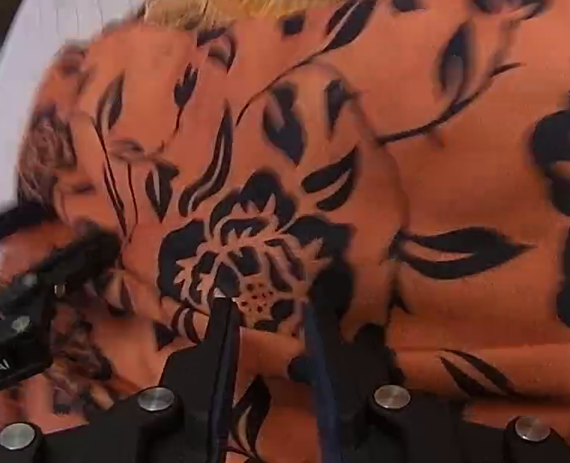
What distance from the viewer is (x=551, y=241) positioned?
0.098 m

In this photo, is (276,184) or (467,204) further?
(276,184)

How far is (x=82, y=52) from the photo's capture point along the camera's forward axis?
259mm

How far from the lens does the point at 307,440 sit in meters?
0.134

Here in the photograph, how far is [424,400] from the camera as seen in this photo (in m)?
0.079

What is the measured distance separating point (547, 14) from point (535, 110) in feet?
0.104

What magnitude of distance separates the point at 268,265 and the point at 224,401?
2.43 inches

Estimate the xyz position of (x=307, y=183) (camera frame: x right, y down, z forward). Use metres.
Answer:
(0.007, -0.015, 0.141)

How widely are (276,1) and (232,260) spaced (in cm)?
12.7

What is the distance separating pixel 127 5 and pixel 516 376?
35.9 centimetres

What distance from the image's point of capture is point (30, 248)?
22.4 centimetres

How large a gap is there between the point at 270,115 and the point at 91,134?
0.379 ft

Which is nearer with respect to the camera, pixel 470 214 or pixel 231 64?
pixel 470 214

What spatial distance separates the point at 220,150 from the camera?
165 mm

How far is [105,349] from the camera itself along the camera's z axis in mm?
194

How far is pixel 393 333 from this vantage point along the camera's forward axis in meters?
0.122

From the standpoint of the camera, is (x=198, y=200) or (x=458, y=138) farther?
(x=198, y=200)

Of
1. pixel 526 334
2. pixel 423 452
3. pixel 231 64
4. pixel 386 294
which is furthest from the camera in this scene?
pixel 231 64

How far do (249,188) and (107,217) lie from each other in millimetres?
81

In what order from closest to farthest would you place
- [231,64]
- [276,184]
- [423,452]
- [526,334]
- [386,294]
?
[423,452] → [526,334] → [386,294] → [276,184] → [231,64]

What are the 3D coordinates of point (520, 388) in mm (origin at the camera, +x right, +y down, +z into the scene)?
(56, 39, 96)

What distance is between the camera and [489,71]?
11.1cm

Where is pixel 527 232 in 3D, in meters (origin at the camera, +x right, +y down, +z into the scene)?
(0.060, 0.001, 0.102)
